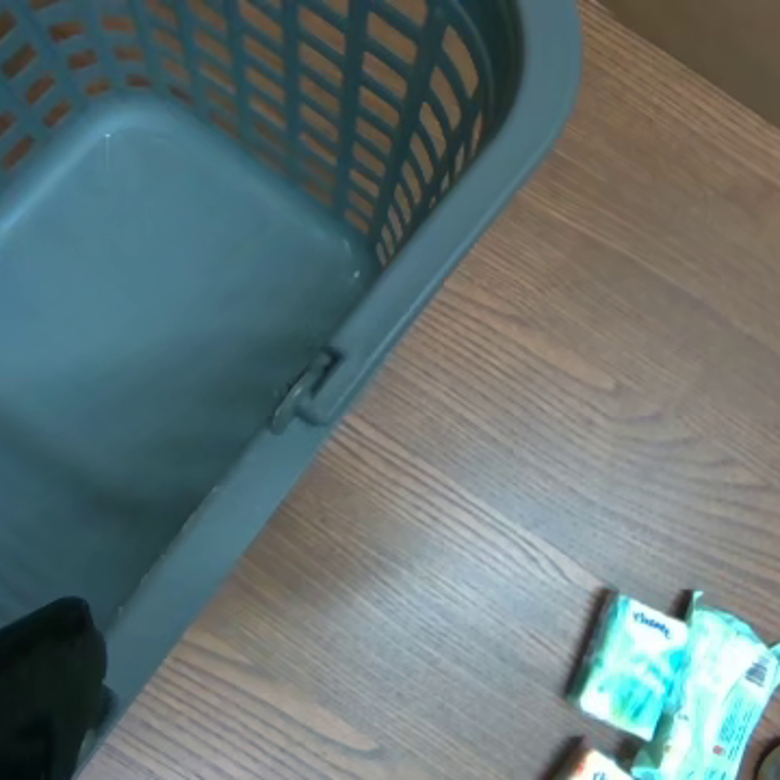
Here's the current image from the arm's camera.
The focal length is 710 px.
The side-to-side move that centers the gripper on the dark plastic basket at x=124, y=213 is 20.3 cm left.
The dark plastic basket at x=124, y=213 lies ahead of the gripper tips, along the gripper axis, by 37.4 cm.
